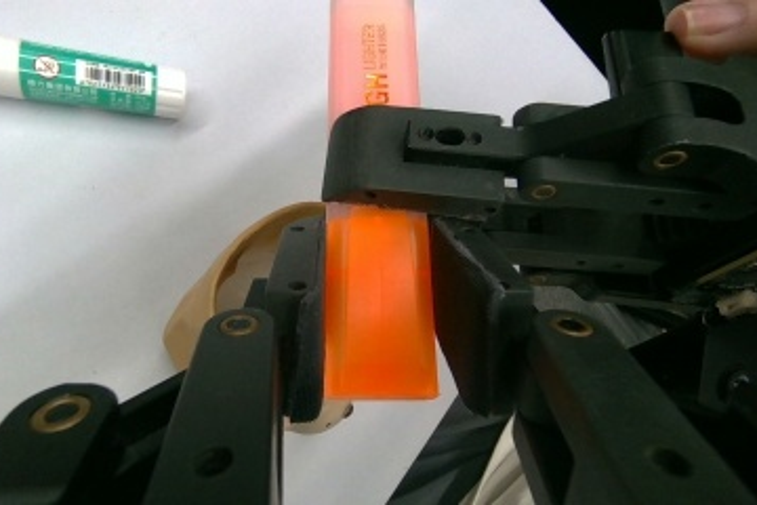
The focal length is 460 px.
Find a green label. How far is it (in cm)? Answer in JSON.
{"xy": [64, 78], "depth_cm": 20.4}
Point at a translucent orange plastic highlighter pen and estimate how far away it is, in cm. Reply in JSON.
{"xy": [381, 299], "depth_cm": 9.3}
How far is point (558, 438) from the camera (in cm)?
7.1
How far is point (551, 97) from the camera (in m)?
0.40
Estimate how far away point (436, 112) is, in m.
0.09
